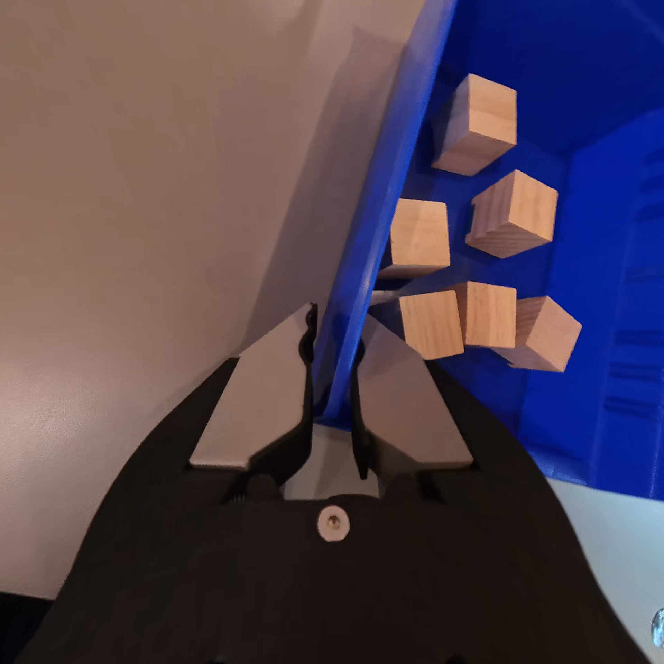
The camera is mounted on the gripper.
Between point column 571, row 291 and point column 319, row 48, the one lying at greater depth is point column 571, row 291.
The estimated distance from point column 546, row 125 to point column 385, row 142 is 20.3 cm.
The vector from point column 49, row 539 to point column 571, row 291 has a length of 37.4 cm.
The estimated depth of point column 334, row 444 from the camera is 18.5 cm.
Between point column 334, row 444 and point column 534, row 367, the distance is 15.6 cm.
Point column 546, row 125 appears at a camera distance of 23.8 cm.
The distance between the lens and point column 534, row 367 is 20.5 cm.
